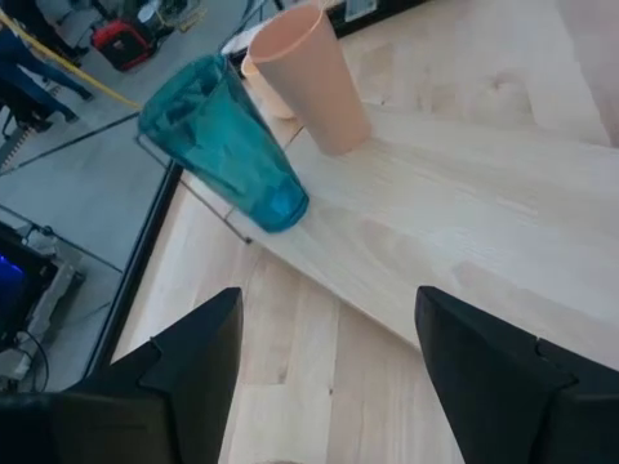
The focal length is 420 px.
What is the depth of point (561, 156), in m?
0.307
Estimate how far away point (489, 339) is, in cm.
7.5
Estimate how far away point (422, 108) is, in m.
0.475
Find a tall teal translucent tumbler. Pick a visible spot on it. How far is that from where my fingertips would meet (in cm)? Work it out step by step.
Where the fingertips would meet: pixel (332, 309), depth: about 11.0 cm
Tall teal translucent tumbler: pixel (200, 120), depth: about 29.9 cm
Forward = object depth - fingertip depth = 29.9 - 11.0 = 18.9 cm
Right of the fingertips: about -7.7 cm
Down from the fingertips: about -10.2 cm
Straight-line distance = sqrt(forward^2 + right^2 + down^2) = sqrt(18.9^2 + (-7.7)^2 + (-10.2)^2) = 22.8 cm
